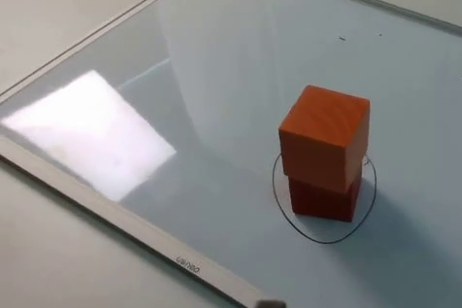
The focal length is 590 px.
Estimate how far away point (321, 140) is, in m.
0.39
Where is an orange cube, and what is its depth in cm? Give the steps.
Position in the image: (324, 129)
Edges: (311, 185), (334, 92)
Size in the image = sqrt((334 - 311)^2 + (185 - 92)^2) = 96 px
True size: about 6.8 cm
Distance from the camera = focal length * true size / size in the image = 590 * 6.8 / 96 = 41.8 cm
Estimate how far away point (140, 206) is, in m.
0.49
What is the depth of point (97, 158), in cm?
52.9
